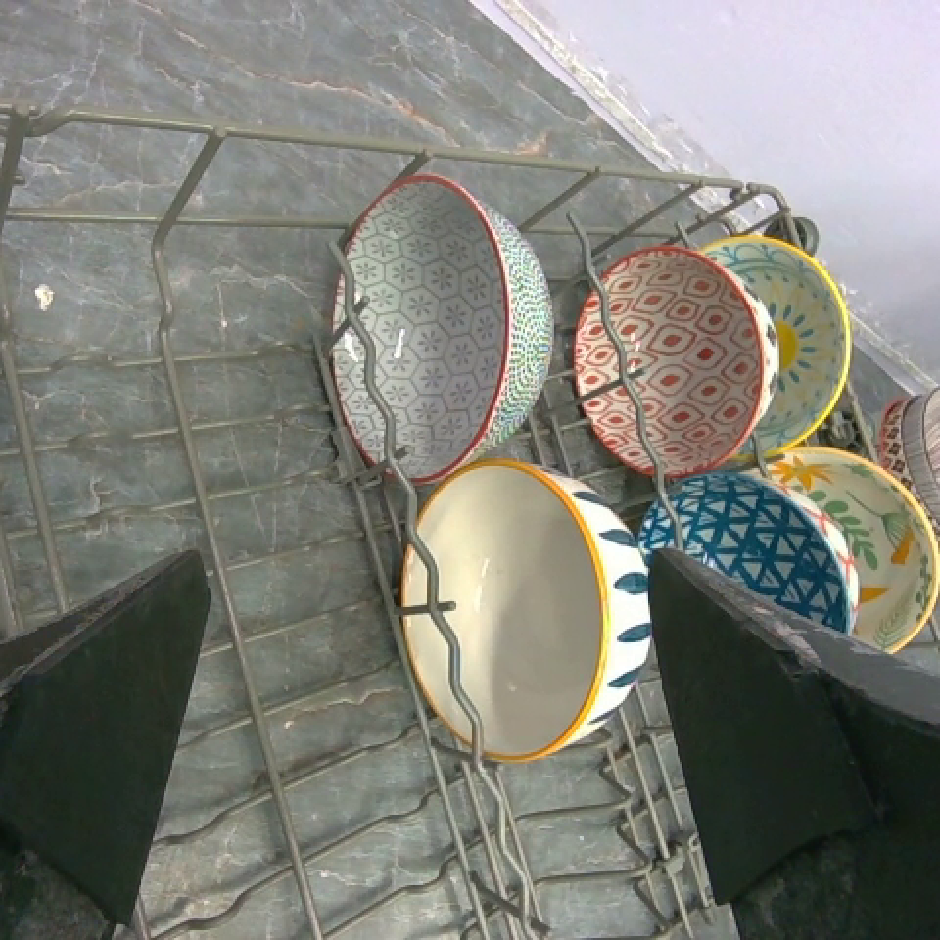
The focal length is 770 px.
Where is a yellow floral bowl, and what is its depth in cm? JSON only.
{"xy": [886, 527], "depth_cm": 40.3}
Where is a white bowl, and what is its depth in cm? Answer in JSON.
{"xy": [543, 568], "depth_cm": 27.9}
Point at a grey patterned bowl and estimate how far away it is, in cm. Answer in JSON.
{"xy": [447, 275], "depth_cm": 30.9}
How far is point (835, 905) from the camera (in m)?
0.076
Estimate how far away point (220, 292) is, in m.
0.334
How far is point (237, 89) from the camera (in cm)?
36.7
